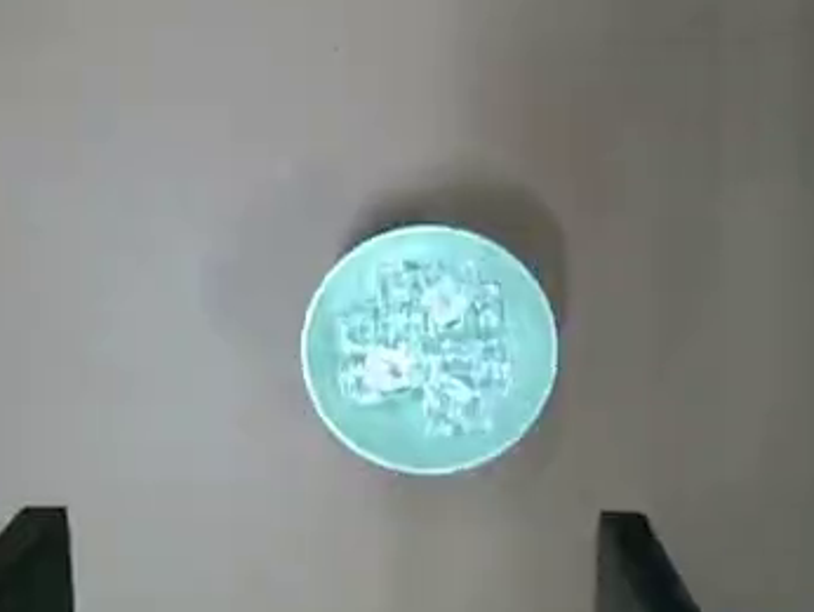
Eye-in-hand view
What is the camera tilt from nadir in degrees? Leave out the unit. 12
